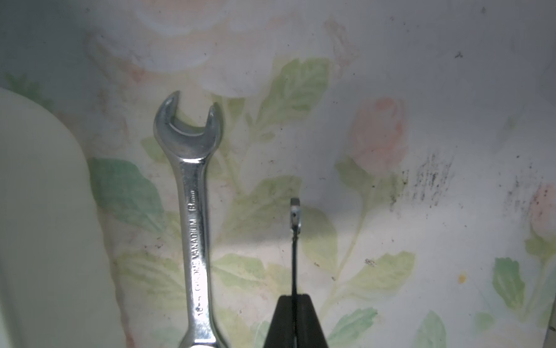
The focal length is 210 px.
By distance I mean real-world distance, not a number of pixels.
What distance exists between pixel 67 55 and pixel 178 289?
5.43 inches

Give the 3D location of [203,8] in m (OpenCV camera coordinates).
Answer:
(-0.042, -0.087, 0.124)

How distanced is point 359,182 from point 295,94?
0.069 metres

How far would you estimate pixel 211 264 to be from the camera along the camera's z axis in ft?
0.448

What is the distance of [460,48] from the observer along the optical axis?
141mm

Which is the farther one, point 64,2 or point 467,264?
point 467,264

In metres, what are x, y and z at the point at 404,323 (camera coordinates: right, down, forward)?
(0.099, 0.109, 0.155)

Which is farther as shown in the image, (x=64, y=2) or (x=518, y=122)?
(x=518, y=122)

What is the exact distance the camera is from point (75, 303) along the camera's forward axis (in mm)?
129

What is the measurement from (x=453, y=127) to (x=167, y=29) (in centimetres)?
19.4

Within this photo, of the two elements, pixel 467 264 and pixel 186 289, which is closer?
pixel 186 289

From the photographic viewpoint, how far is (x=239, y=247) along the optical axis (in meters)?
0.138

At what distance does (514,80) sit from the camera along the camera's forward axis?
0.147 meters

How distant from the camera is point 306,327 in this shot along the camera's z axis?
0.070m

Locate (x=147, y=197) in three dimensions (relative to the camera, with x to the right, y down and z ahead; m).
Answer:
(-0.078, 0.014, 0.129)

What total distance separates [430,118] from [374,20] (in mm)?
72

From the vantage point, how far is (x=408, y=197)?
14.7 cm

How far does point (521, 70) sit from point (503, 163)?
0.206 ft

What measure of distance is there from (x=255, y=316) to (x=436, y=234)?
0.144 meters

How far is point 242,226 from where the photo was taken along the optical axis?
0.136m

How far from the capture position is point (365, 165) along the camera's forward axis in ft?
0.464
